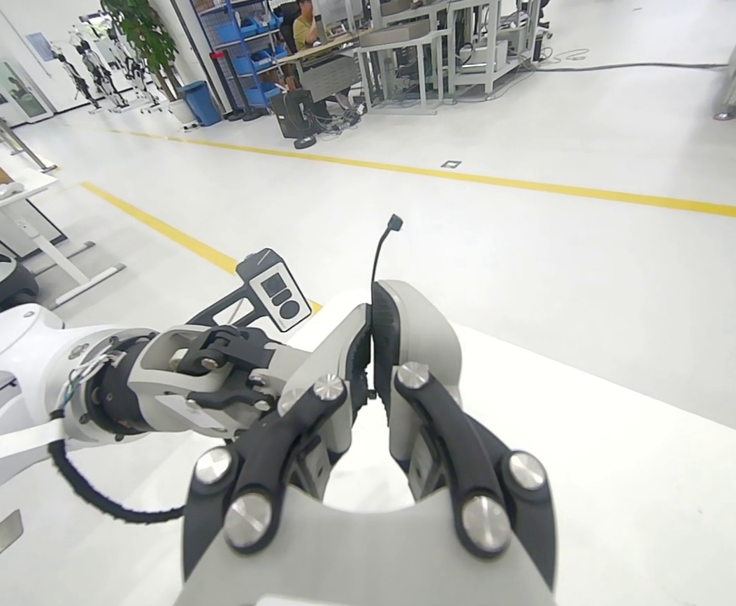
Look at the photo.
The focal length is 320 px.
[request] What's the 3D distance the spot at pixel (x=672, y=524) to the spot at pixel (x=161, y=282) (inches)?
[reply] 96.0 inches
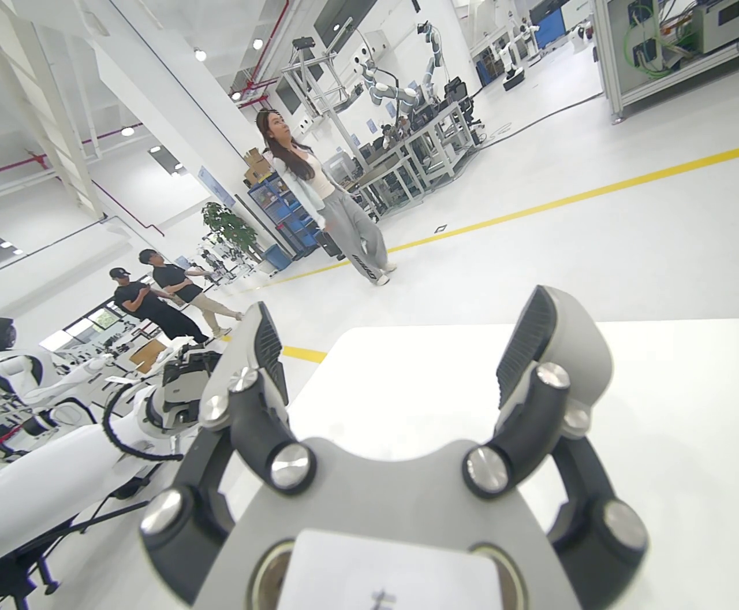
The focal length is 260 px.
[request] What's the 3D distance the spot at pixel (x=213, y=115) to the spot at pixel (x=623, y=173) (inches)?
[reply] 241.0 inches
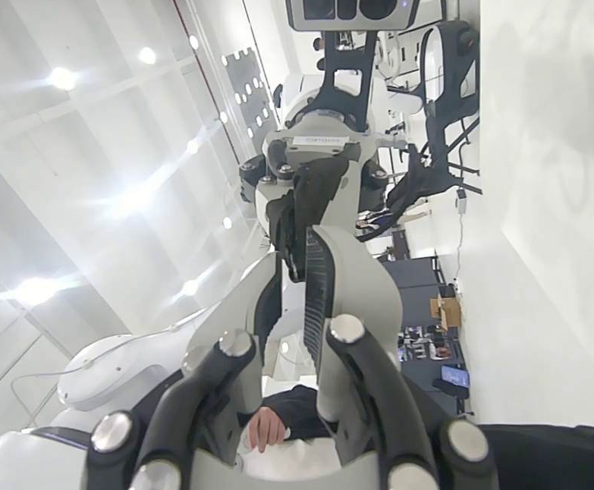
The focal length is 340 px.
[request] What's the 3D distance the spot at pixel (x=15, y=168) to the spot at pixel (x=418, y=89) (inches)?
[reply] 163.0 inches
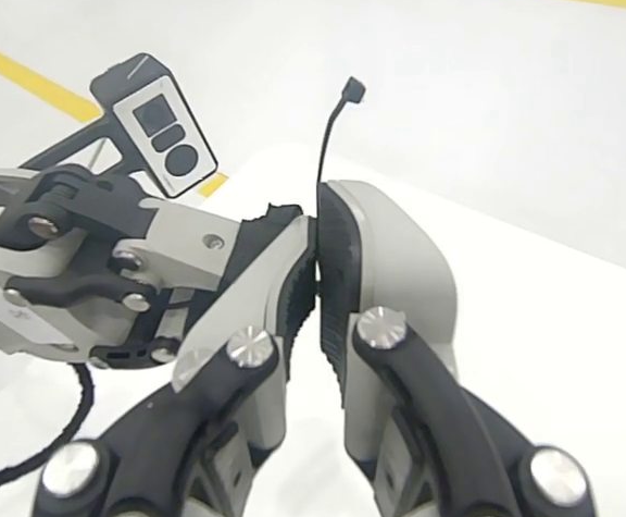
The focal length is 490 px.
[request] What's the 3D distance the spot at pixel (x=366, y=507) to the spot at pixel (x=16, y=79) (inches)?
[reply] 100.4 inches
